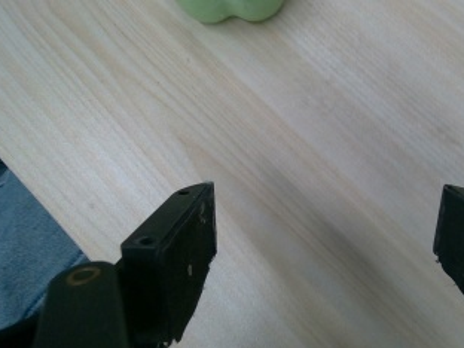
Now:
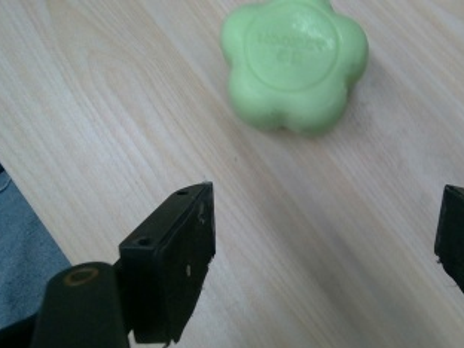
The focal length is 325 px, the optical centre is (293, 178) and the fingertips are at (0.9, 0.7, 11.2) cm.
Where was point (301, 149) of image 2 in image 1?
[254, 39]
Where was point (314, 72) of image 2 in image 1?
out of view
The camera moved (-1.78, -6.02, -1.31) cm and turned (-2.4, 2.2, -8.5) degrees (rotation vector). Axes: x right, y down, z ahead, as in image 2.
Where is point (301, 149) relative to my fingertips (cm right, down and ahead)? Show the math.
Same point in image 1: (254, 39)
Lens distortion: small
Corrected for the turn = (254, 39) rotated by (2.4, -2.2, 8.5) degrees = (263, 17)
Parallax in y = 17 - 149 = -132 px
Pixels from centre = 17 - 178 = -161 px
Depth = (focal length * move down - pixels from centre * move ahead) / parallax = (325 * (-6.02) - (-161) * (-1.31)) / (-132) = (-1956.5 - 210.91) / (-132) = -2167.41 / (-132) = 16.4 cm
Right of the camera = (x - centre x) * depth / focal length = (301 - 293) * 16.4 / 325 = 0.4 cm
Down from the camera = (y - centre y) * depth / focal length = (149 - 178) * 16.4 / 325 = -1.5 cm
From the fingertips = (right, down, depth) - fingertips = (0.4, -1.5, 16.4) - (0.9, 0.7, 11.2) = (-0.5, -2.2, 5.2) cm
If I closed now, would that point be between the fingertips? no
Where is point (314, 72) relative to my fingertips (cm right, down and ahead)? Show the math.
Same point in image 1: out of view, so can't triangulate
Depth by eye: about 12.8 cm
Right of the camera = (x - centre x) * depth / focal length = (314 - 293) * 12.8 / 325 = 0.8 cm
Down from the camera = (y - centre y) * depth / focal length = (72 - 178) * 12.8 / 325 = -4.2 cm
From the fingertips = (right, down, depth) - fingertips = (0.8, -4.2, 12.8) - (0.9, 0.7, 11.2) = (-0.1, -4.9, 1.6) cm
If I closed now, would that point be between the fingertips? no
